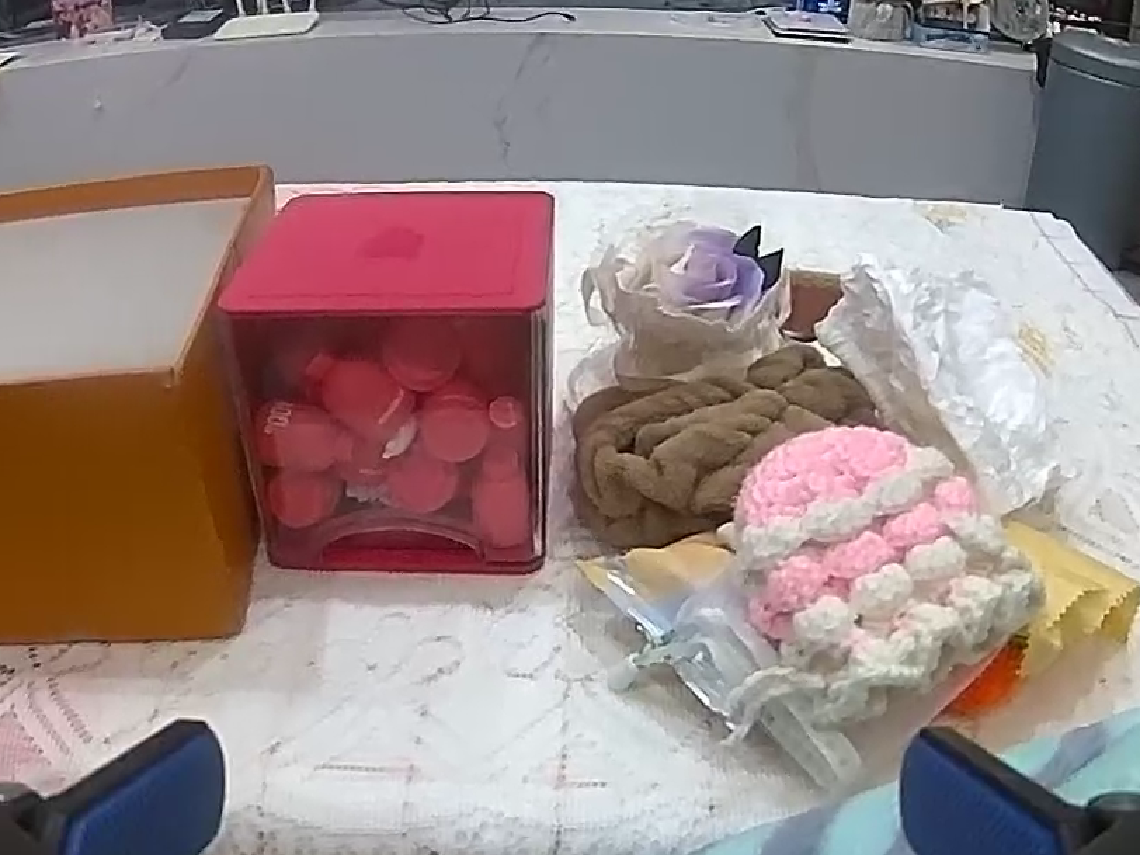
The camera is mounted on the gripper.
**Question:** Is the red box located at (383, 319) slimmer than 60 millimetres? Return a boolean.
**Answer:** False

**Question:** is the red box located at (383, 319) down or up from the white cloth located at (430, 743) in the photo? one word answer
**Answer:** Up

